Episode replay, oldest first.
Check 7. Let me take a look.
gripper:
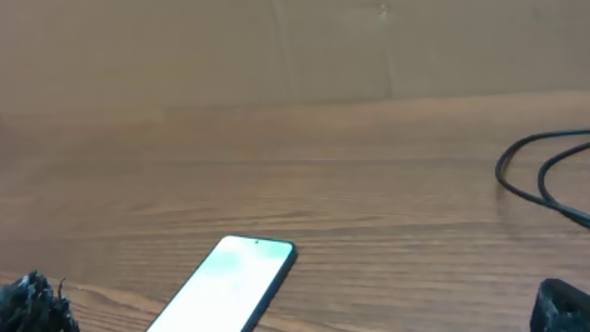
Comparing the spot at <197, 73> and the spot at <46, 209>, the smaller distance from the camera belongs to the spot at <46, 209>.
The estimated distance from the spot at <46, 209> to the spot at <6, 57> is 42.7 centimetres.
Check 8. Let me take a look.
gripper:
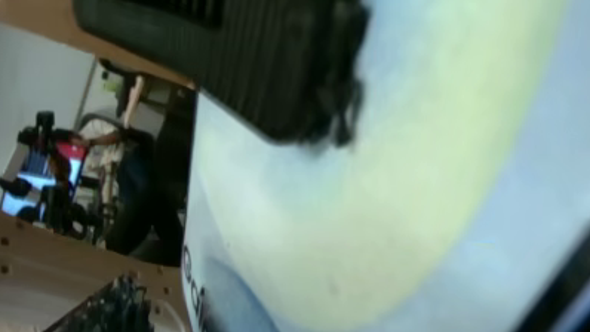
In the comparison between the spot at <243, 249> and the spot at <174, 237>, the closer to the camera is the spot at <243, 249>.
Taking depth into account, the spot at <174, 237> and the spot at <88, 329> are 215.6 centimetres apart.
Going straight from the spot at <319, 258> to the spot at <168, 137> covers 360.0 centimetres.
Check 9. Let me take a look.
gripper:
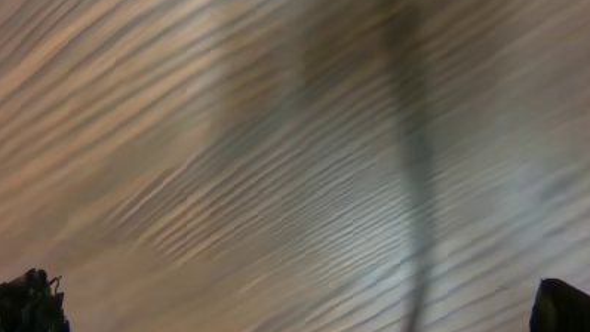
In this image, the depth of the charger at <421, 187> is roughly 20.7 centimetres.
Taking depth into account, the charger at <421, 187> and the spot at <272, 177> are 6.4 centimetres apart.
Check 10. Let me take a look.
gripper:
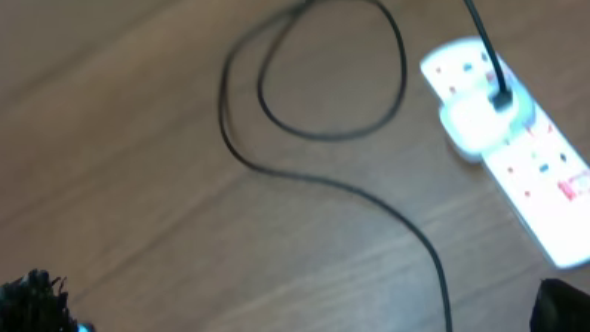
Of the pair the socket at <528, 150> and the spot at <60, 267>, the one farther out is the spot at <60, 267>.
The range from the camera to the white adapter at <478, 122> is 37.6 centimetres.
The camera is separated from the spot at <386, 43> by 48.2 centimetres.
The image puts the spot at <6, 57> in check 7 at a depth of 86.0 centimetres.
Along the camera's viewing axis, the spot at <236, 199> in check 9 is 21.8 centimetres out.
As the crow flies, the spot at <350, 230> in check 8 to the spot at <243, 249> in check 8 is 3.2 centimetres.
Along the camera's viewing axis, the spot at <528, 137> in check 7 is 48.6 centimetres out.
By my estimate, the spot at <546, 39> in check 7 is 53.4 centimetres from the camera.
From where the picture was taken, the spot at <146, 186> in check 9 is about 22.0 centimetres away.
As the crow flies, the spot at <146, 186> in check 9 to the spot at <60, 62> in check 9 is 6.4 centimetres.
